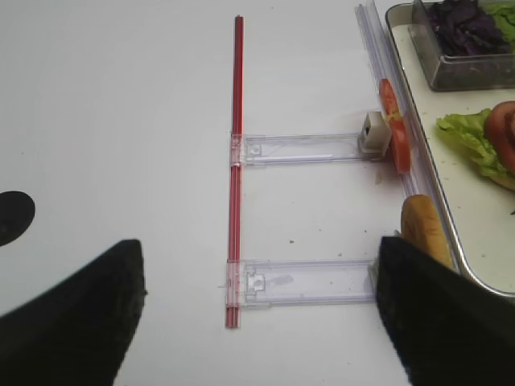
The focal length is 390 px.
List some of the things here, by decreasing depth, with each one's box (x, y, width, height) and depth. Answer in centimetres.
purple lettuce: [427, 0, 85, 56], 46.7 cm
clear plastic container: [410, 0, 105, 92], 42.0 cm
green lettuce: [436, 109, 75, 69], 38.5 cm
black round disc: [0, 191, 35, 55], 38.1 cm
clear plastic rail: [231, 112, 160, 54], 37.9 cm
red tomato: [379, 79, 20, 37], 36.4 cm
white tray: [386, 5, 129, 292], 35.9 cm
red tomato slice: [379, 79, 31, 95], 33.4 cm
red tomato: [389, 120, 21, 54], 33.4 cm
clear plastic rail: [226, 261, 148, 47], 33.2 cm
red strip: [225, 16, 19, 312], 31.8 cm

